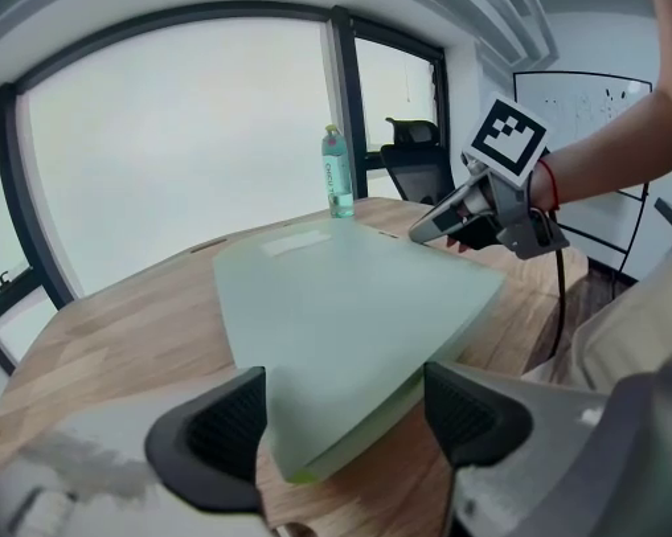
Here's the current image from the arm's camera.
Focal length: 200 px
Guess how far the folder near (337, 307) is from the lens.
about 12.8cm
Length of the straight line joining the spot at pixel (175, 269) and the folder near (337, 307)?
about 53.6cm
Length of the straight line joining the spot at pixel (241, 110) and the spot at pixel (442, 332)?
about 106.0cm
Could you estimate how far the spot at pixel (397, 355) is from the camera?
about 10.0cm
Work out how far the spot at pixel (175, 269) is from the camera's viewpoint.
about 44.9cm
The spot at pixel (434, 290) and the spot at pixel (397, 355): distance?
about 5.6cm
How far does the spot at pixel (434, 290) lie from the point of view of this shot?
about 13.0cm
Has the spot at pixel (512, 242) got more than 43cm of space between it and the camera? Answer yes or no.
no
